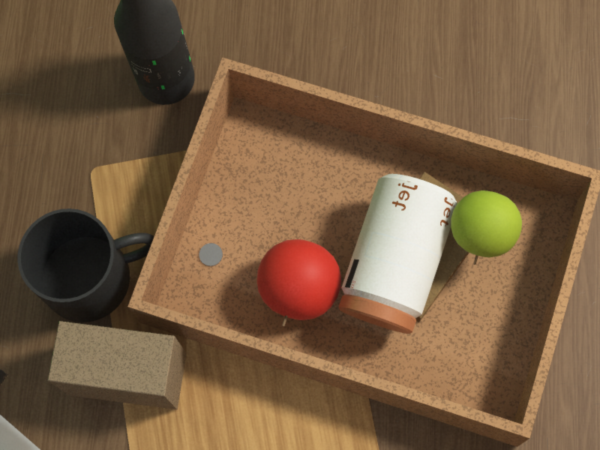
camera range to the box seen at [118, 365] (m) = 1.08
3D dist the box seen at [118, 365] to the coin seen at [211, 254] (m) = 0.17
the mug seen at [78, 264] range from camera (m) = 1.20
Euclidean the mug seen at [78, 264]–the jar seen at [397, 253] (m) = 0.32
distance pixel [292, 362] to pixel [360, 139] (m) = 0.25
